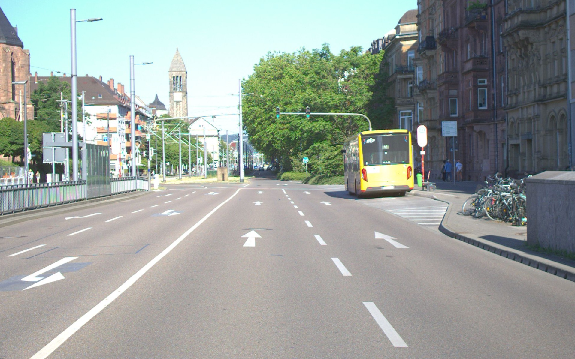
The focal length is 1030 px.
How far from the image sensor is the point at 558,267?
15.4 meters

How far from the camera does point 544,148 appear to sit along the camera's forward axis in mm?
59225

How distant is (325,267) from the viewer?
16.4 m

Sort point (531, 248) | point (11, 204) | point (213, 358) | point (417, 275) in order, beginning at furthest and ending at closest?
point (11, 204)
point (531, 248)
point (417, 275)
point (213, 358)

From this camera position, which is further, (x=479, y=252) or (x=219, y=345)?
(x=479, y=252)

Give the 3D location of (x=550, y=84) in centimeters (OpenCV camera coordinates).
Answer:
(1485, -534, 5805)

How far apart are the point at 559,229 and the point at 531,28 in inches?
1686

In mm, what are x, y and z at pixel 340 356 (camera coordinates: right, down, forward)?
(449, 1479, 8662)

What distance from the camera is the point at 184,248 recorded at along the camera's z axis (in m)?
19.8

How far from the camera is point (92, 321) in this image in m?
10.5

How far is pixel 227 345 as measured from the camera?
9122 mm

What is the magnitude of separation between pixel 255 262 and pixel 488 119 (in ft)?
184

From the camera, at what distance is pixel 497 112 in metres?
71.0

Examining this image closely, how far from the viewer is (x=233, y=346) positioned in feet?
30.0

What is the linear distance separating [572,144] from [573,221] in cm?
4061

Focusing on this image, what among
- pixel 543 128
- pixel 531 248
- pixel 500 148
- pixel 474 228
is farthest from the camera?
pixel 500 148

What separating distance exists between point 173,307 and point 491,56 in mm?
62511

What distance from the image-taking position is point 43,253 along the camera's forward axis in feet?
65.8

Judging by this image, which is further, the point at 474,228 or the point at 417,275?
the point at 474,228

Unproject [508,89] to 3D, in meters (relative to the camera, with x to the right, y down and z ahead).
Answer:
(14.84, -6.04, 69.16)

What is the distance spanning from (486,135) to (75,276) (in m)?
64.6

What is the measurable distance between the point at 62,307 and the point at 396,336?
13.7 feet

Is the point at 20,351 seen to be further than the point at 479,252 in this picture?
No
